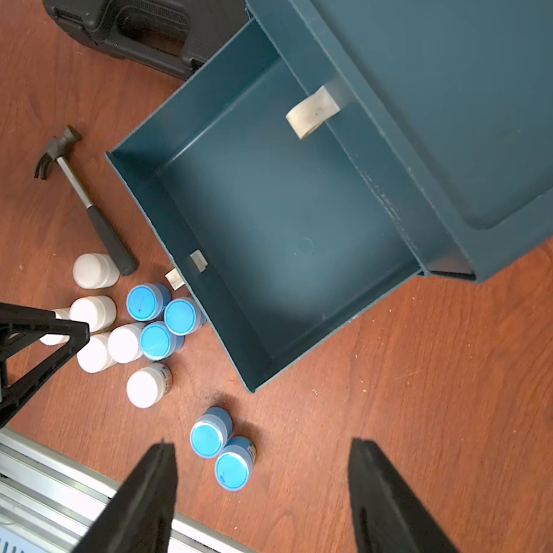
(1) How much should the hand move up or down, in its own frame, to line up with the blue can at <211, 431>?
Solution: 20 centimeters down
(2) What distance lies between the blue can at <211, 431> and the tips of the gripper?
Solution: approx. 27 centimeters
